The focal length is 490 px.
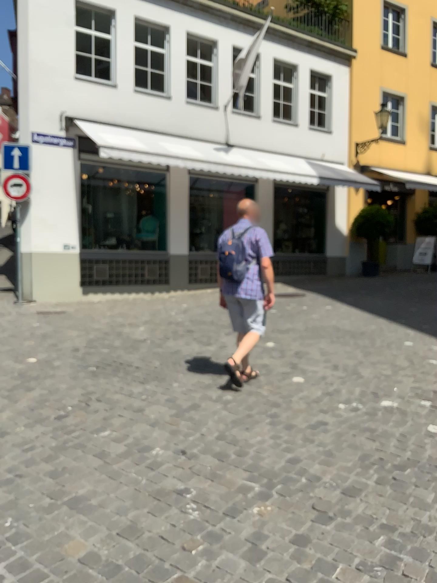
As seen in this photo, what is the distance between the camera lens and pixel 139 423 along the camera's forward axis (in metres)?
3.49

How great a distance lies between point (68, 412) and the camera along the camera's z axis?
3695mm

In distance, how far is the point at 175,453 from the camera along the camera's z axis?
9.93ft

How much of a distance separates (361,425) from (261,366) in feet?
5.05

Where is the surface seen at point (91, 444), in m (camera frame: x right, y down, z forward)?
(-0.83, 0.99, 3.17)

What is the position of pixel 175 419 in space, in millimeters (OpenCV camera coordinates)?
(-320, 936, 3570)

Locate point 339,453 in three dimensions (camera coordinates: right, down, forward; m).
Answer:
(0.74, 1.02, 3.06)

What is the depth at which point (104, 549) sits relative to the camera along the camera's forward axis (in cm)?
214

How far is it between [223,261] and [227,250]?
0.38ft

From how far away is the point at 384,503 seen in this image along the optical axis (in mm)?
2506

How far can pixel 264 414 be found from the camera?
3.67 meters

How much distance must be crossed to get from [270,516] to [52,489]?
1.16m

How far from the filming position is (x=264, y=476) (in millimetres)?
2750

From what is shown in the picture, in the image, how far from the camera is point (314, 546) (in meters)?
2.15

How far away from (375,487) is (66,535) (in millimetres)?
1600

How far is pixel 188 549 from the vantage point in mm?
2143
